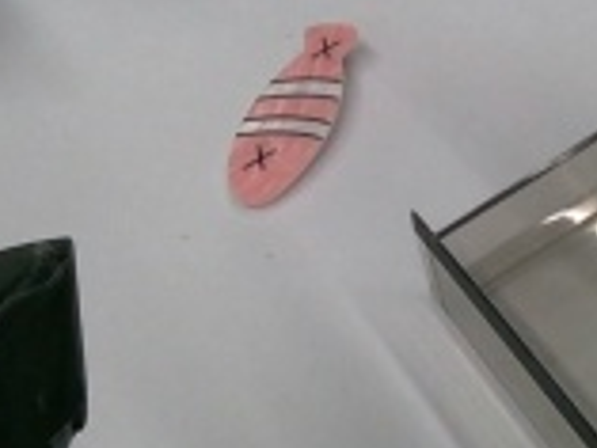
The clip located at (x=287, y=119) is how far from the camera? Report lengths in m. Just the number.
0.210

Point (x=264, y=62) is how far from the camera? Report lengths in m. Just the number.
0.228

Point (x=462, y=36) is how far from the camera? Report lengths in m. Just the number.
0.217

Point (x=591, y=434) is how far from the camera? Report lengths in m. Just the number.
0.123

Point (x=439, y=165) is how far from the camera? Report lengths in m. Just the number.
0.195

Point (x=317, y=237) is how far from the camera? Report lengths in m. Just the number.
0.191

